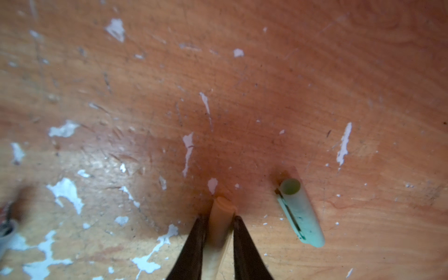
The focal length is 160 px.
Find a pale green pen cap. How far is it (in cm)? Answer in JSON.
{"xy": [300, 213], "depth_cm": 9.8}
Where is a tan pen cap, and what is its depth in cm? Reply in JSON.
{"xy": [218, 225], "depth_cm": 9.1}
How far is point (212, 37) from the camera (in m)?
0.069
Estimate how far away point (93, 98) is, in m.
0.066
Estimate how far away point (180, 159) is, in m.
0.082
